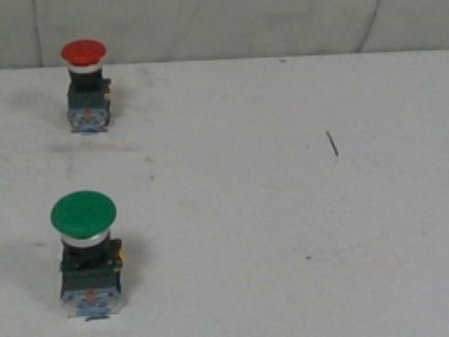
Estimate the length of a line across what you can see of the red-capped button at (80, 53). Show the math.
True size ~ 3.7 cm
Edges: (63, 56), (106, 50)
Size in the image = sqrt((106 - 63)**2 + (56 - 50)**2) = 43 px
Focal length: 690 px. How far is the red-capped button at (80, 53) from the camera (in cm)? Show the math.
Distance = focal length * true size / size in the image = 690 * 3.7 / 43 = 59.4 cm
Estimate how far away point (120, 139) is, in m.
0.60
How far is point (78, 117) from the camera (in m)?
0.60
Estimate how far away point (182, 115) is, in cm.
63.3
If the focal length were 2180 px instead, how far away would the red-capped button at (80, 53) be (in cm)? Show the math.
Distance = focal length * true size / size in the image = 2180 * 3.7 / 43 = 187.6 cm
